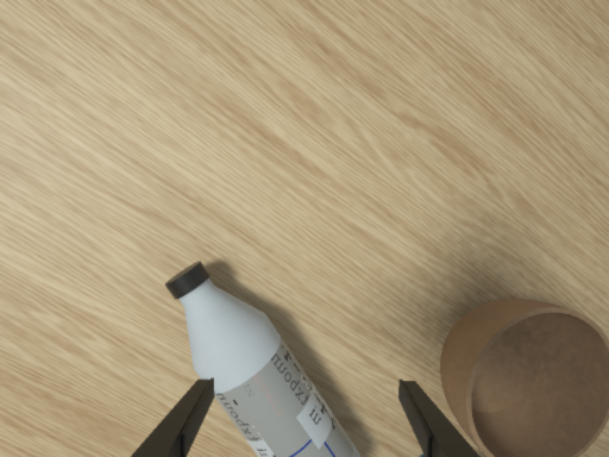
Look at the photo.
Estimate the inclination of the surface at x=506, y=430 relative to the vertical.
18°
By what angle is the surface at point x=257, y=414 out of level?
14°
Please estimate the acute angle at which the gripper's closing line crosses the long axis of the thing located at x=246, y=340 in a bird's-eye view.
58°
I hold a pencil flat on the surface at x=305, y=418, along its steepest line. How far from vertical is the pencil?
58°
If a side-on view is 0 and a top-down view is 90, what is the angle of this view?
78°
